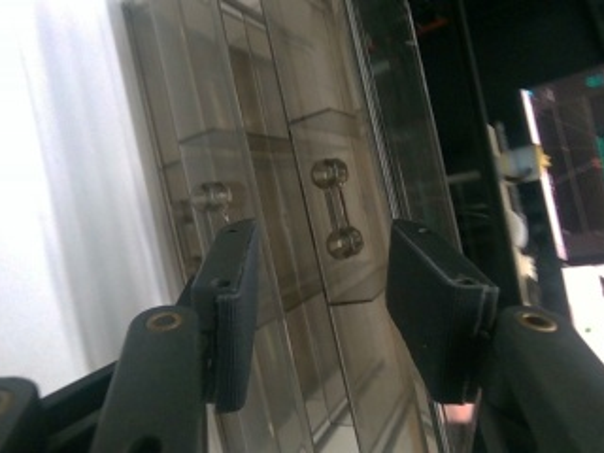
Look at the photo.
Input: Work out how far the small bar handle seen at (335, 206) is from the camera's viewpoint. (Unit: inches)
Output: 5.9 in from the camera.
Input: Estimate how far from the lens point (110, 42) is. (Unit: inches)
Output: Roughly 7.0 in.
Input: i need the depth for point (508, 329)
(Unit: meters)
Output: Around 0.067 m.
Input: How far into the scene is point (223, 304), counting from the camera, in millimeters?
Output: Estimated at 69 mm.
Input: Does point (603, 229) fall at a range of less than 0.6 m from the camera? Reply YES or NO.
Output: NO
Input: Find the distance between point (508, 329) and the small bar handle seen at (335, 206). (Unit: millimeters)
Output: That's roughly 88 mm.
